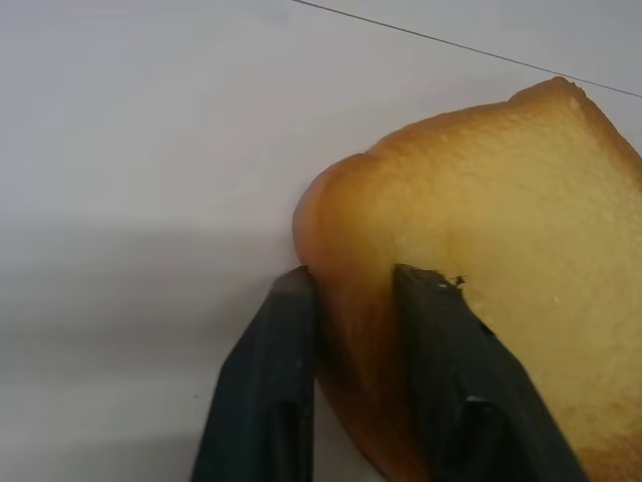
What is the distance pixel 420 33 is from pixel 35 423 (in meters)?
0.173

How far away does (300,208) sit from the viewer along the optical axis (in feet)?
0.323

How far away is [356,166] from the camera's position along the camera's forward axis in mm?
100

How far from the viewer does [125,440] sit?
0.250ft

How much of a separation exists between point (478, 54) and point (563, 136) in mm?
60

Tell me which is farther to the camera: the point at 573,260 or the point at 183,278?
the point at 573,260

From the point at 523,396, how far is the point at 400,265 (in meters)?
0.039

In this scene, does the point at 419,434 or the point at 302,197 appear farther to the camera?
the point at 302,197

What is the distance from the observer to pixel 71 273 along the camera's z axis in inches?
3.36

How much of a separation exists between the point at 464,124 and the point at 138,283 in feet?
0.323

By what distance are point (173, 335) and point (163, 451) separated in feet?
0.075

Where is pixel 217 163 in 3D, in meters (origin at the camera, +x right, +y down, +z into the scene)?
(-0.027, -0.021, 0.104)

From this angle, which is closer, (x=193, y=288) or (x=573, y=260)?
(x=193, y=288)

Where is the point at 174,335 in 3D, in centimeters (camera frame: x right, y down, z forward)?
(-3.2, 2.0, 8.6)

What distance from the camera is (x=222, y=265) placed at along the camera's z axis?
3.67 inches

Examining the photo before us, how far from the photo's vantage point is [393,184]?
100 millimetres

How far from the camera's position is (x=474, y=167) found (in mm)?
111

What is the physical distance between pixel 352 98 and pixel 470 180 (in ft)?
0.148

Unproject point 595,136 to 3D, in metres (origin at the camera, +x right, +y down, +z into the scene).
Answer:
(0.092, -0.036, 0.129)

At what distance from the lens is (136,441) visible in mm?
77

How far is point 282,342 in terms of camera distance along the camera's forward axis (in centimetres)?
6.8
